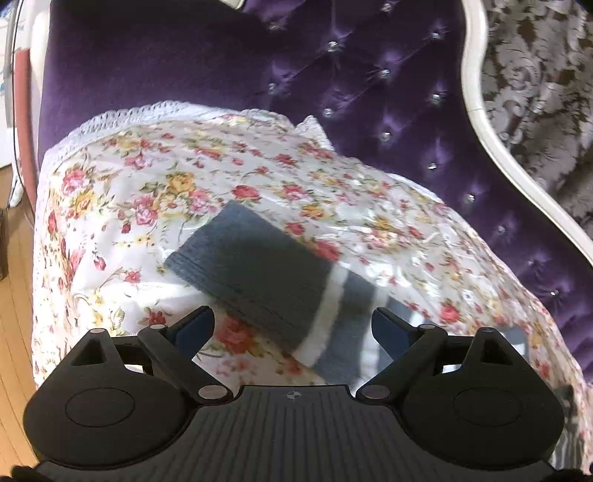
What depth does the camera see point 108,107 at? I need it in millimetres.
about 224 millimeters
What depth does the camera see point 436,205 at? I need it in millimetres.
about 418 millimeters
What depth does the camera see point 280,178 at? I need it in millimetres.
about 269 millimeters
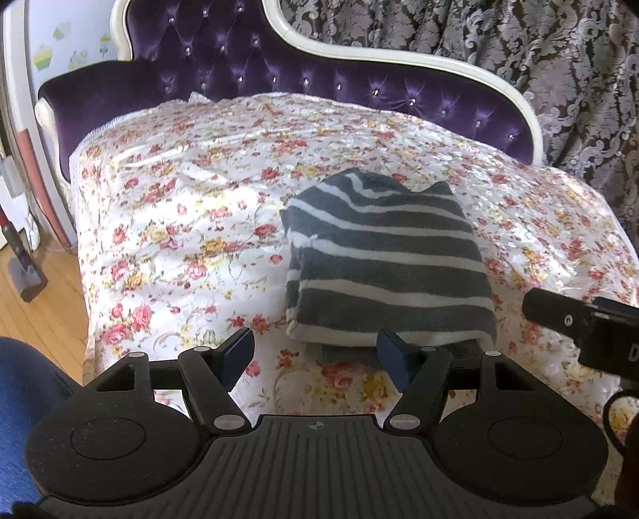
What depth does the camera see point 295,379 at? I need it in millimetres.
about 197 millimeters
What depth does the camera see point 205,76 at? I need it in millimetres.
about 676 millimeters
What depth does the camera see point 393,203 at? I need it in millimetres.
about 295 millimeters
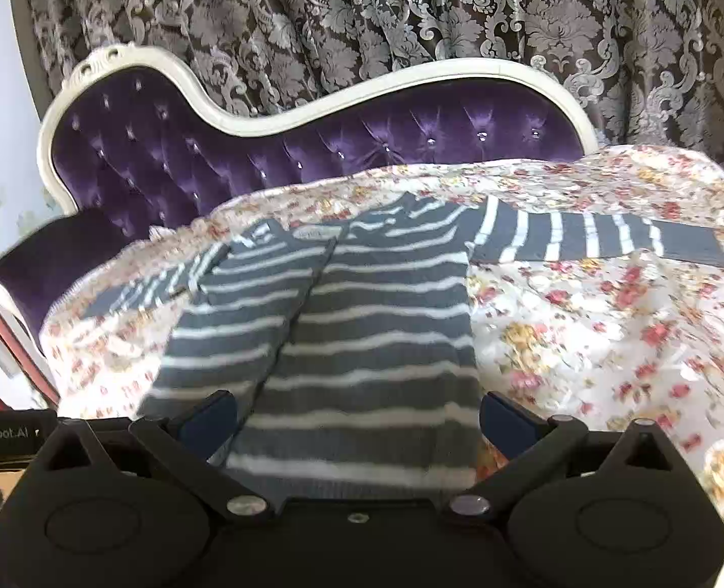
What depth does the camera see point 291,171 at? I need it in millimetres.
about 771 millimeters
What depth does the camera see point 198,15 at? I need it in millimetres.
about 602 millimeters
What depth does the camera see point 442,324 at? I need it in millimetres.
about 309 millimeters
